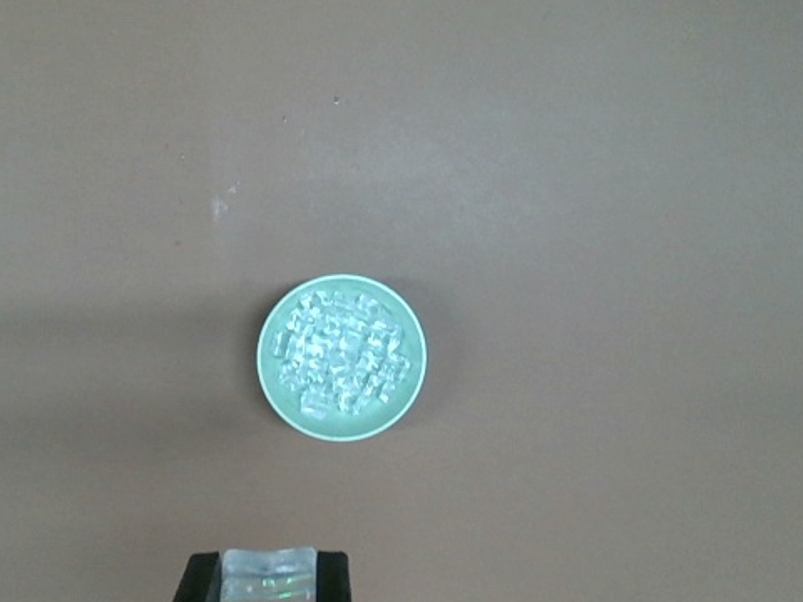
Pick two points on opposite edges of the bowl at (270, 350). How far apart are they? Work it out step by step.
True size ≈ 13.7 cm
Edges: (256, 358), (427, 358)
Apparent size = 427 − 256 = 171 px
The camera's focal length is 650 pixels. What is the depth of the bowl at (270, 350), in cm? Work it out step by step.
Depth = focal length × true size / apparent size = 650 × 13.7 / 171 = 52.1 cm
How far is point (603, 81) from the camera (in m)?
0.527
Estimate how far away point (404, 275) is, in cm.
55.6
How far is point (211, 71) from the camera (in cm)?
52.6
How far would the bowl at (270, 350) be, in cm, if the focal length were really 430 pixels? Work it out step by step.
Depth = focal length × true size / apparent size = 430 × 13.7 / 171 = 34.5 cm
